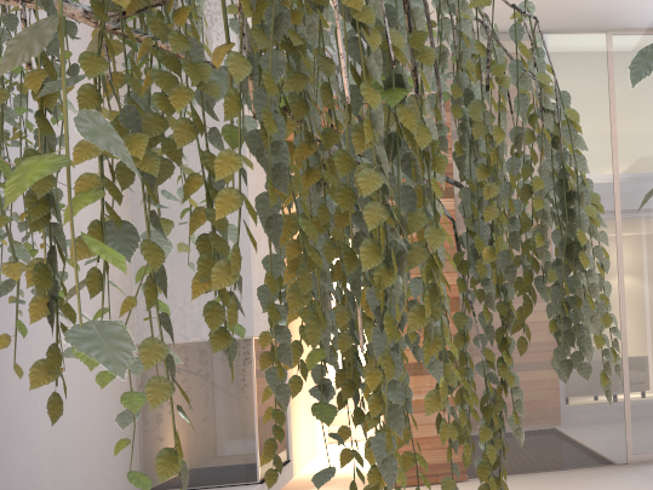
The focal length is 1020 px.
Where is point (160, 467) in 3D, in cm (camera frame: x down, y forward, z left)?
(15, 73, 10)

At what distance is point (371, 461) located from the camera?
106 cm

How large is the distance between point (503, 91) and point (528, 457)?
7.22 ft

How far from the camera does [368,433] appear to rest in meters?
3.17

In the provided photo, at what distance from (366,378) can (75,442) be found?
7.68 ft

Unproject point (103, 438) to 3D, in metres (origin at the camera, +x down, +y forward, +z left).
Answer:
(0.57, 3.24, 0.62)

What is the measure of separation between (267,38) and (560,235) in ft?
1.64

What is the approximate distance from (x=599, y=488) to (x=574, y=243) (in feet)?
7.05

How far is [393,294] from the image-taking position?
2.60 feet

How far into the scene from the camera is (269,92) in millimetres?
769

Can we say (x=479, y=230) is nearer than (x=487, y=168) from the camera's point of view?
No

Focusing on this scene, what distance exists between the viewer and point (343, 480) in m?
3.16

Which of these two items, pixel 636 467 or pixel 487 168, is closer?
pixel 487 168

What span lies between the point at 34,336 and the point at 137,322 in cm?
28

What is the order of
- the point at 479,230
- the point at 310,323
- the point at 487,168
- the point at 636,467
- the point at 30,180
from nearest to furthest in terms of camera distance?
1. the point at 30,180
2. the point at 310,323
3. the point at 487,168
4. the point at 479,230
5. the point at 636,467

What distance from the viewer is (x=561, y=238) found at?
1179 millimetres

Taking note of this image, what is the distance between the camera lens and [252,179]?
10.8 feet

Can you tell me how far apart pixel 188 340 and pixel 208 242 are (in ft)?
8.24

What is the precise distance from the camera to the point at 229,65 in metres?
0.74

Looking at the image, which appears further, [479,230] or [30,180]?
[479,230]

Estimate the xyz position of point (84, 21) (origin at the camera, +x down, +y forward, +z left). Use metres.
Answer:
(-0.24, 1.25, 0.25)

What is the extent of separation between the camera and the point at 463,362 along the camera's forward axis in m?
1.23

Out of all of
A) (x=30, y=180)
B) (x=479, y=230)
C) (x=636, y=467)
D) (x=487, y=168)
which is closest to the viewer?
(x=30, y=180)
